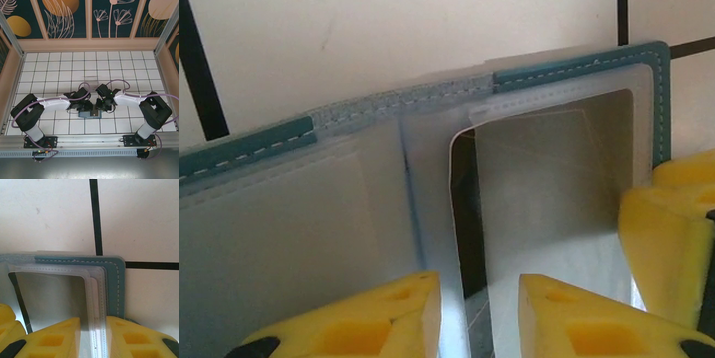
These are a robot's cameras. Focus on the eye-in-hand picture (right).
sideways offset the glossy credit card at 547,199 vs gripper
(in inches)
Right 0.7 inches
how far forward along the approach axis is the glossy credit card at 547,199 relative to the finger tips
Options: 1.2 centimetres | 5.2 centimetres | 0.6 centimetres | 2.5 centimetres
2.5 centimetres
